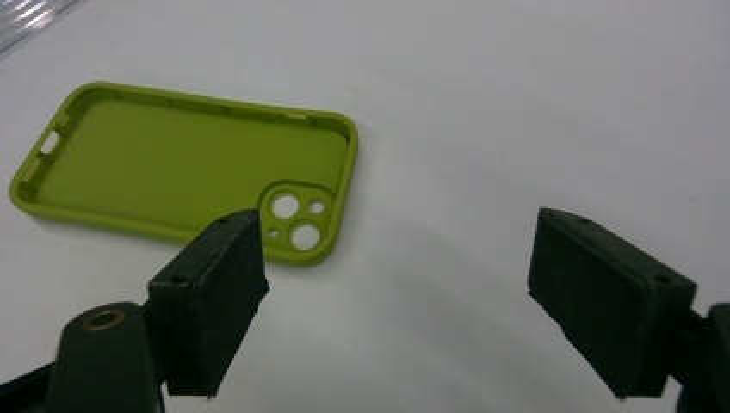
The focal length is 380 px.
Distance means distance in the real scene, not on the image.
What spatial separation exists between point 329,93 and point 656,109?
17.2 cm

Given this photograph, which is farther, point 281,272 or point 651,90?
point 651,90

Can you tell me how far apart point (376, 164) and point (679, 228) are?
0.140 meters

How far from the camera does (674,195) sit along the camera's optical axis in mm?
173

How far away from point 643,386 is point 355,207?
0.412 ft

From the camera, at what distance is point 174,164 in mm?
185

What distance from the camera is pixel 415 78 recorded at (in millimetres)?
207

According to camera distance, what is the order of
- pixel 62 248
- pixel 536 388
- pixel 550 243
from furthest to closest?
pixel 62 248
pixel 536 388
pixel 550 243

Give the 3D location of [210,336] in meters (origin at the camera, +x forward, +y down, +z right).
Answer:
(0.069, 0.024, -0.029)

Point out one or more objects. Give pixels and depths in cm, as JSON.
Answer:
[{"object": "case", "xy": [185, 167], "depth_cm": 18.4}]

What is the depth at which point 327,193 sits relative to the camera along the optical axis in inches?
6.99

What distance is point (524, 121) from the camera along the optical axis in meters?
0.193

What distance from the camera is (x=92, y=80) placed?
21.5 centimetres

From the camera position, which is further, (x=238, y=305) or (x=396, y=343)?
(x=396, y=343)

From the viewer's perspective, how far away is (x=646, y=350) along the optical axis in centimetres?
6.6

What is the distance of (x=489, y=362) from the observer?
0.482 feet

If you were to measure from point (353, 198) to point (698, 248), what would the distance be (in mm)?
153

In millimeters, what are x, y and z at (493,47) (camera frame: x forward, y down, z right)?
(215, -92, 74)
